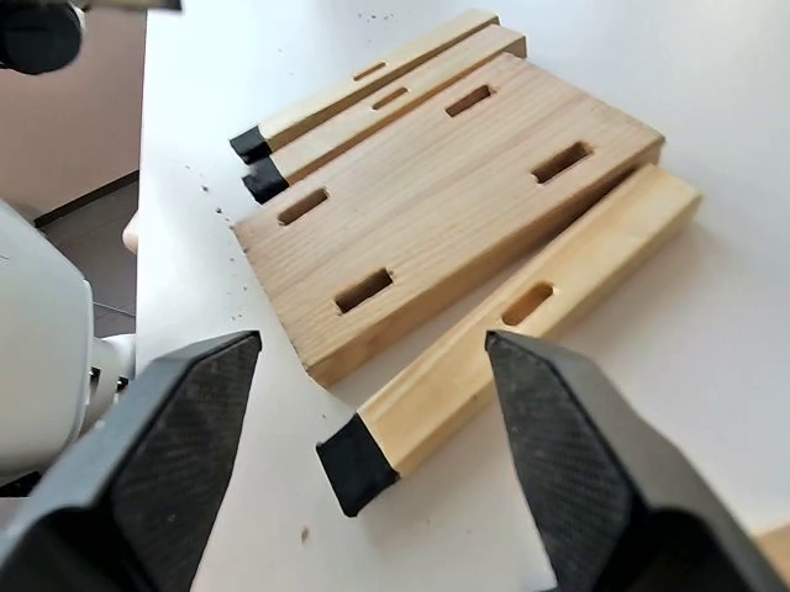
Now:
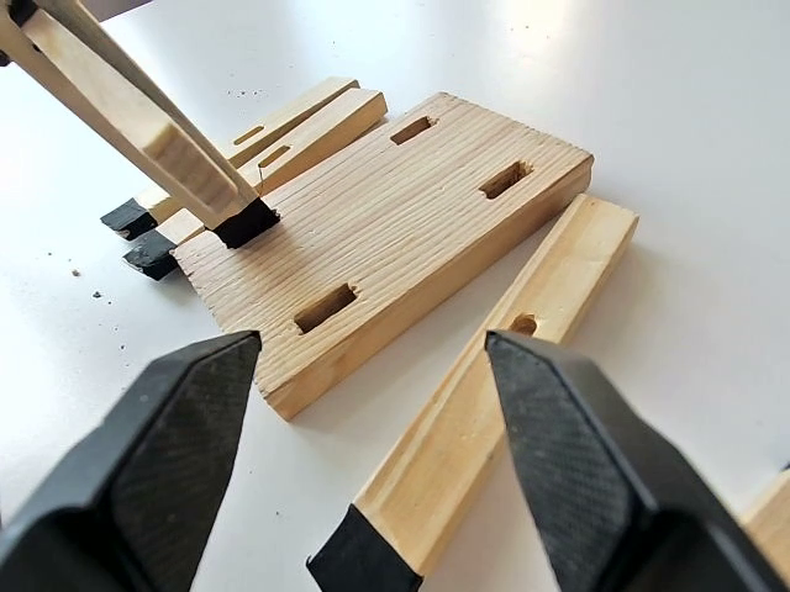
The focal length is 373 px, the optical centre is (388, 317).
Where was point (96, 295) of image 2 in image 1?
[218, 210]
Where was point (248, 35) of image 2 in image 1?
out of view
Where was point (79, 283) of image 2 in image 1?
[206, 196]
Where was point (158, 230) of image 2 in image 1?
[272, 158]
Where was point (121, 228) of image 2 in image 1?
[243, 153]
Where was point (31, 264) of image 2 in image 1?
[169, 171]
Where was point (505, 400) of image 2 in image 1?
on the gripper
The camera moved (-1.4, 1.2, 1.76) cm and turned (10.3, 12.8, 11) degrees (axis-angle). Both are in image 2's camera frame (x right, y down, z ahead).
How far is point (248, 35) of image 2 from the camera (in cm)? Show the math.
Match in image 1: out of view, so can't triangulate
Depth ≈ 45.2 cm
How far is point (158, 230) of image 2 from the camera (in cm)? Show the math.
Match in image 1: (272, 158)
Lens distortion: small
Corrected for the turn = (272, 158) rotated by (-10.3, -12.8, -11) degrees = (158, 254)
Parallax in y = 254 − 230 = 24 px
Pixels from centre = 254 − 317 = -63 px
Depth = (focal length × move down − pixels from centre × move ahead) ÷ parallax = (373 × 1.2 − (-63) × 1.76) ÷ 24 = (447.6 − (-110.88)) ÷ 24 = 558.48 ÷ 24 = 23.3 cm
